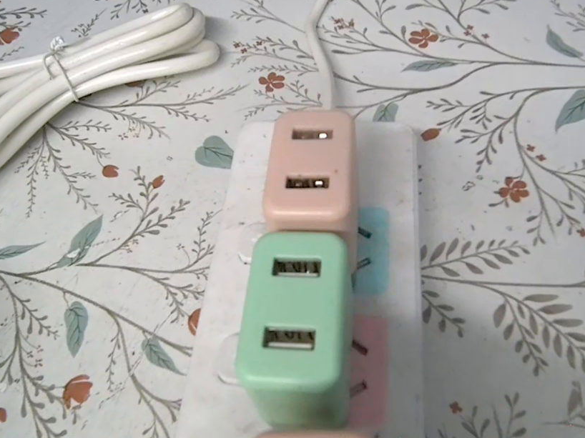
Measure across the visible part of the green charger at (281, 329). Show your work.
Real size ≈ 2.7 cm
Endpoints: (240, 328), (351, 332)
Apparent size = √((351 − 240)² + (332 − 328)²) = 111 px
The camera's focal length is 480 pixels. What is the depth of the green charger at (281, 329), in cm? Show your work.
Distance = focal length × real size / apparent size = 480 × 2.7 / 111 = 11.7 cm
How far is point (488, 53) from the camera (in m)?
0.27
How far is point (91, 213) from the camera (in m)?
0.23
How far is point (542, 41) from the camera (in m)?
0.27
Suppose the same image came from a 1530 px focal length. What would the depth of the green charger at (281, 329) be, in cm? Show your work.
Distance = focal length × real size / apparent size = 1530 × 2.7 / 111 = 37.2 cm
